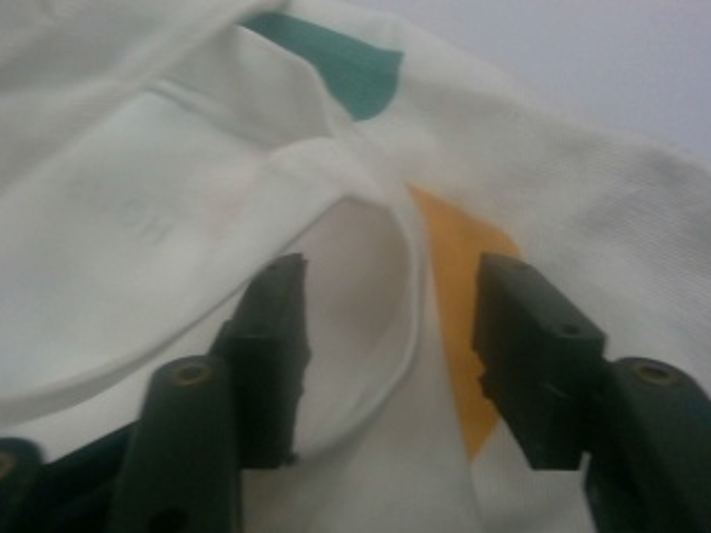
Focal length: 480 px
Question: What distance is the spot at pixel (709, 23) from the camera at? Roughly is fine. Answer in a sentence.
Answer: Along the camera's viewing axis, the spot at pixel (709, 23) is 199 millimeters out.

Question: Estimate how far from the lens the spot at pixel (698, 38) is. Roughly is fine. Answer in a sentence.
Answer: Judging by eye, the spot at pixel (698, 38) is 196 millimeters from the camera.

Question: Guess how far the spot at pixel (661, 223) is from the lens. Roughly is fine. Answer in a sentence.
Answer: From where the picture was taken, the spot at pixel (661, 223) is about 167 millimeters away.

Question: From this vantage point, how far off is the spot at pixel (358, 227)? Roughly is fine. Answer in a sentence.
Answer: Relative to the camera, the spot at pixel (358, 227) sits at a depth of 167 millimeters.

